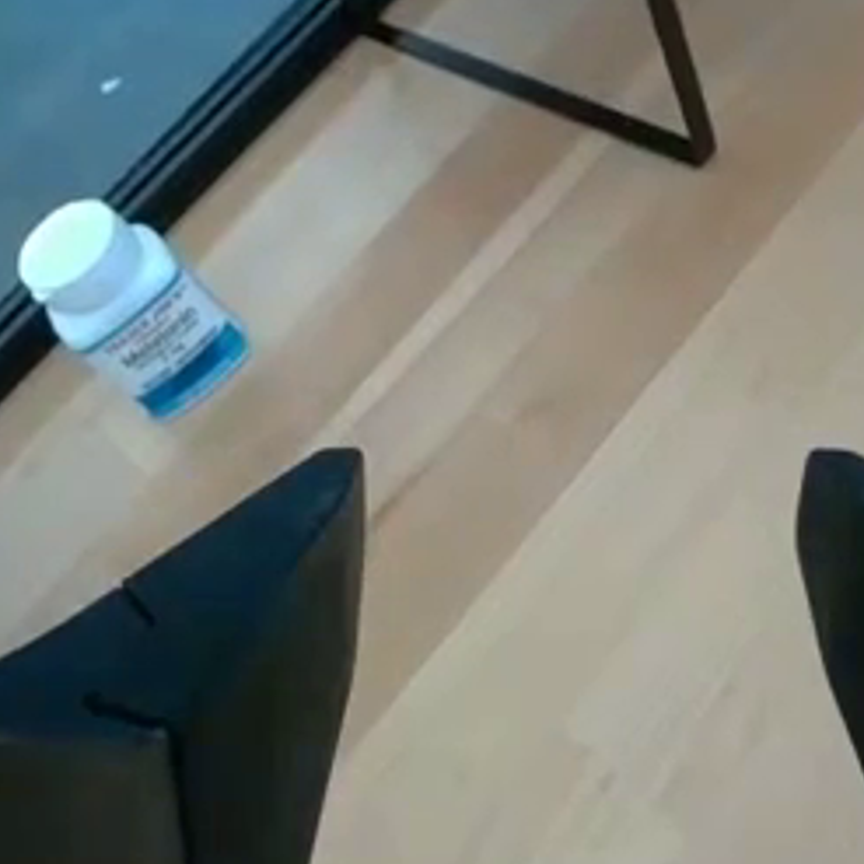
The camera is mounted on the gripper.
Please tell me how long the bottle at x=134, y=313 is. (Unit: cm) Estimated 8.8 cm.
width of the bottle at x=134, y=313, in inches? It measures about 1.9 in.
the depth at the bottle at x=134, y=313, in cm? I'd say 40.7 cm.
